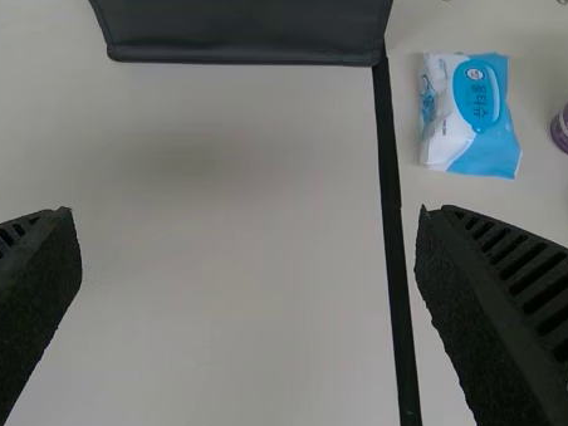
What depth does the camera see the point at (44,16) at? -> ~54.9 cm
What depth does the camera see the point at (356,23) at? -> ~48.1 cm
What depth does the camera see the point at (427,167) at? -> ~46.3 cm
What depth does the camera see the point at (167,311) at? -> ~43.0 cm
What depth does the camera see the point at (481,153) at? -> ~45.1 cm
